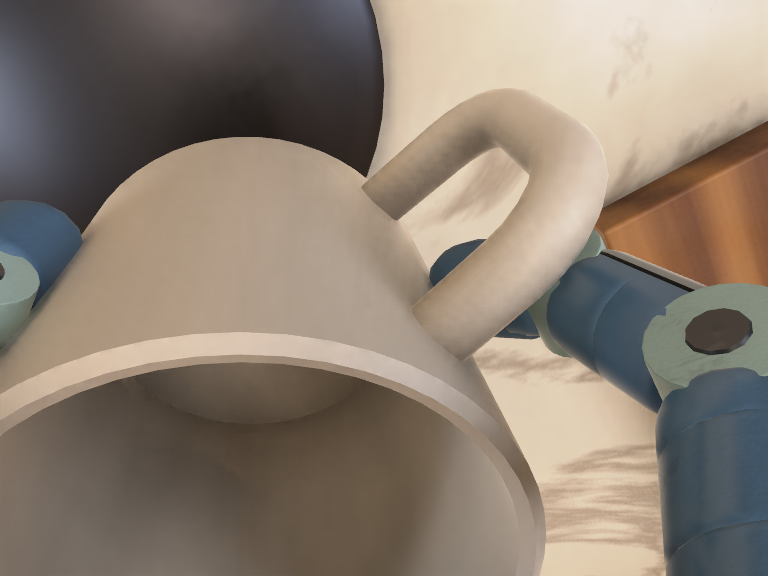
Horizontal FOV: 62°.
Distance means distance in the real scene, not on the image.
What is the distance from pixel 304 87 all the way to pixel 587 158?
0.163 m

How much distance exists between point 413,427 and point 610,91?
0.178m

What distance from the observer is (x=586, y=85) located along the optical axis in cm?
25.8

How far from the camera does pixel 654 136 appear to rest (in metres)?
0.272

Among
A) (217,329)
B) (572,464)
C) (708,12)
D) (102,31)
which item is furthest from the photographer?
(572,464)

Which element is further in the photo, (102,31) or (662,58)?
(662,58)

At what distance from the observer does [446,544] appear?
0.406 feet

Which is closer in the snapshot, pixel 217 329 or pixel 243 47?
pixel 217 329

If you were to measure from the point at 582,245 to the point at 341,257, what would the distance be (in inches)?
1.36

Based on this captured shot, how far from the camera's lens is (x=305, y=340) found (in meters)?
0.073

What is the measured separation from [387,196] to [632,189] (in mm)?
184

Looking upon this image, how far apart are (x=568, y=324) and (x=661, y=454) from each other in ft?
0.092

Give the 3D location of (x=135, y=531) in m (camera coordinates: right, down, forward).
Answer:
(-0.053, 0.052, 0.138)

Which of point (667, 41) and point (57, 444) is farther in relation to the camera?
point (667, 41)

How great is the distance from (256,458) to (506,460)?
0.103 m

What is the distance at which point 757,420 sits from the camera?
2.54 inches

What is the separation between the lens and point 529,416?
33.9 centimetres

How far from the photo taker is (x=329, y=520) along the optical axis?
5.95 inches

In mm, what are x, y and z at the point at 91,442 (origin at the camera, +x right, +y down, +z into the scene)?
(-65, 34, 142)

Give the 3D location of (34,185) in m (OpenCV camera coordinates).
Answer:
(-0.129, -0.038, 0.238)

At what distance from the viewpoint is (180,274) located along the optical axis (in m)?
0.084

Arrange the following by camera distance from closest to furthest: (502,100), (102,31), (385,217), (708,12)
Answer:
(502,100), (385,217), (102,31), (708,12)

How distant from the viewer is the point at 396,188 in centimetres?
13.5
